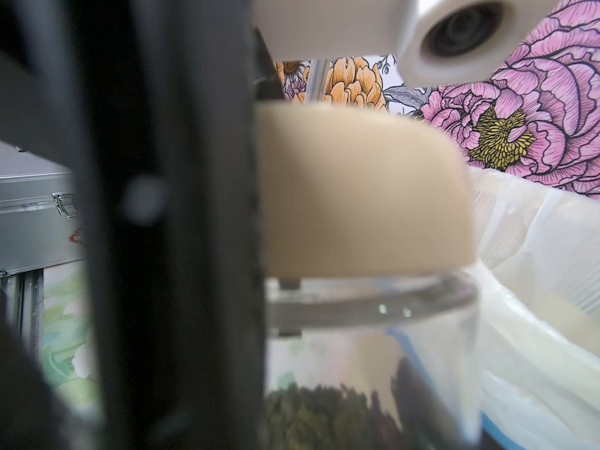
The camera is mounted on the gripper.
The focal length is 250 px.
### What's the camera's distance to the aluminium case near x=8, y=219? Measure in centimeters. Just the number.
33.1

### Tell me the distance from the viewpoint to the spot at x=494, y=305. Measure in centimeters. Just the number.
13.1

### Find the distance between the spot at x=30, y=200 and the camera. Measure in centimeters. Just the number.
33.9

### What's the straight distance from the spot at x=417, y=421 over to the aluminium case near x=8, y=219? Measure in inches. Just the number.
20.1

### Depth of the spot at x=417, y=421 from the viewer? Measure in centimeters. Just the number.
7.6

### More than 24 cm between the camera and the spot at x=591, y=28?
yes

